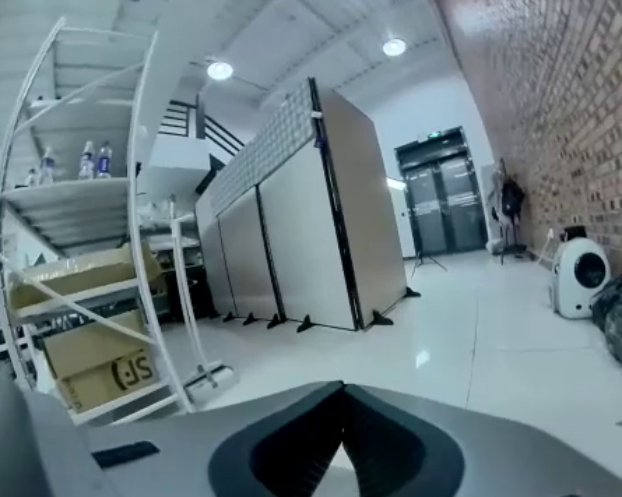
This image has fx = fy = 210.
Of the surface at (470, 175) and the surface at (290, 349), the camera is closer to the surface at (290, 349).
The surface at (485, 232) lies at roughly 4.08 meters from the camera.
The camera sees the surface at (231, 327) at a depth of 2.17 meters.
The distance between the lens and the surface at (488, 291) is 1.35 meters.
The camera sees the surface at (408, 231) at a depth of 5.24 meters.
